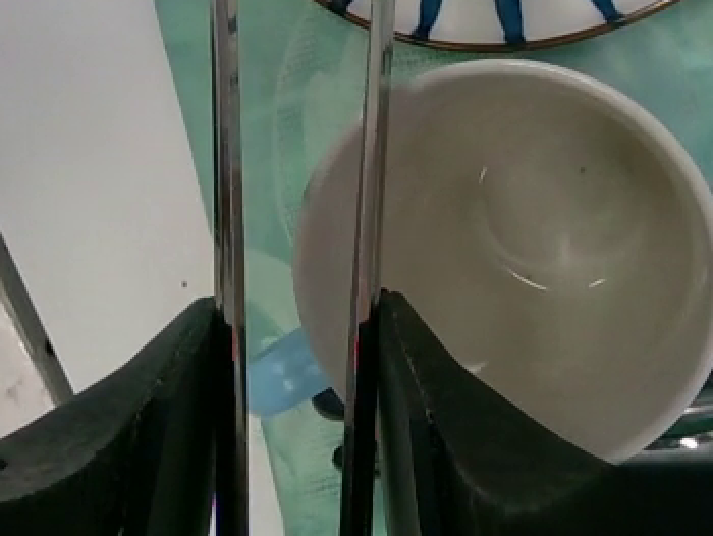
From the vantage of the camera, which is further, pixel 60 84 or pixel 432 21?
pixel 60 84

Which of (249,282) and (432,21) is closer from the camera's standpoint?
(432,21)

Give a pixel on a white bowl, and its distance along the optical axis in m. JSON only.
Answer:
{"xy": [530, 259], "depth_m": 0.229}

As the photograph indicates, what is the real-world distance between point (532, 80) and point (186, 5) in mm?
166

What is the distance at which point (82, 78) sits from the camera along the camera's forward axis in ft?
0.994

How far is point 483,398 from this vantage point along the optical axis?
96 millimetres

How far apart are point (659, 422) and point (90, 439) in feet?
0.342

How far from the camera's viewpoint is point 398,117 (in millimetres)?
156

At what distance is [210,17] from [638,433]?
0.654 ft

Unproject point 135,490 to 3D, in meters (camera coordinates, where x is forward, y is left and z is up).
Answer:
(0.073, 0.020, -0.020)

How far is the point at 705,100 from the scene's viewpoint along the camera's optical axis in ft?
0.718

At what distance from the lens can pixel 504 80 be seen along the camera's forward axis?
0.154 meters

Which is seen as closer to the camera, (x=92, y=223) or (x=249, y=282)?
(x=249, y=282)

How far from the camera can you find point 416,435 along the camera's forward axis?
0.085 m

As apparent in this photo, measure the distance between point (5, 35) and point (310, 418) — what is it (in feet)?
0.638

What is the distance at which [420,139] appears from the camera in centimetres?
17.1

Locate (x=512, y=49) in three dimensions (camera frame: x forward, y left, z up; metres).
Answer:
(0.232, -0.045, 0.063)

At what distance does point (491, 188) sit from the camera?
0.224 meters
